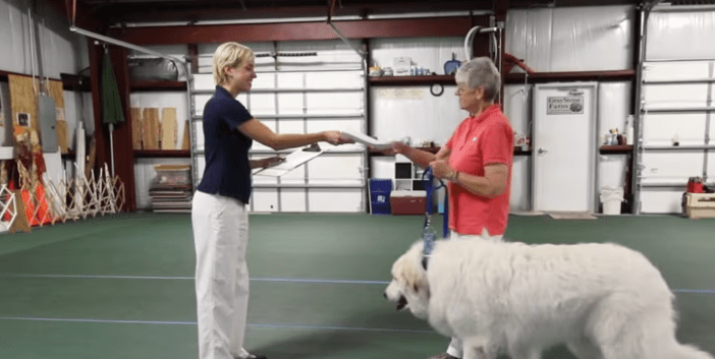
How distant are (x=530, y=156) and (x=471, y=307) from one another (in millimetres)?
9120

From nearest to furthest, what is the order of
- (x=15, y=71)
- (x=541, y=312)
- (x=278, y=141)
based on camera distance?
(x=541, y=312)
(x=278, y=141)
(x=15, y=71)

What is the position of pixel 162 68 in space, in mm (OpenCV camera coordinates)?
(-4787, -2725, 11133)

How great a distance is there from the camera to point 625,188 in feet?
33.6

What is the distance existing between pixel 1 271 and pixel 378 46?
8.31 m

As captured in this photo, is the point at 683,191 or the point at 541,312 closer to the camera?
the point at 541,312

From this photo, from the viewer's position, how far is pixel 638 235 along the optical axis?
7.74m

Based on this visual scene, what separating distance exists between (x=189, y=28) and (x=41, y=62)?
3285 millimetres

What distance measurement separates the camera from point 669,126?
994 centimetres

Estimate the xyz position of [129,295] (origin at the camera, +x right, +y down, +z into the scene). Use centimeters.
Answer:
(-242, 124, 483)

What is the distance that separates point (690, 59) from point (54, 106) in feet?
45.2

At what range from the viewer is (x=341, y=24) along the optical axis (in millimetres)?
10445

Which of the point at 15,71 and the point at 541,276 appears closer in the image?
the point at 541,276

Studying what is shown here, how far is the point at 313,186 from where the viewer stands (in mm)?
11000

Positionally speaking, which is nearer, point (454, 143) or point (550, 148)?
point (454, 143)

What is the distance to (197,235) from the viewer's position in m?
2.74

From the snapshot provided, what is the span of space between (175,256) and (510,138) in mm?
5473

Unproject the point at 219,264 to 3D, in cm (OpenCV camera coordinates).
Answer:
(-83, 51, 273)

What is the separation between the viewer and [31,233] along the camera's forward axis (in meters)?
8.45

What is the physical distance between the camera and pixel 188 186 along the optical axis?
1119 cm

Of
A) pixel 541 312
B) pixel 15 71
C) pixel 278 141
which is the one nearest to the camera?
pixel 541 312

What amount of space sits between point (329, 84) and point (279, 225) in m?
3.60

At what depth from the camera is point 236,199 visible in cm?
276
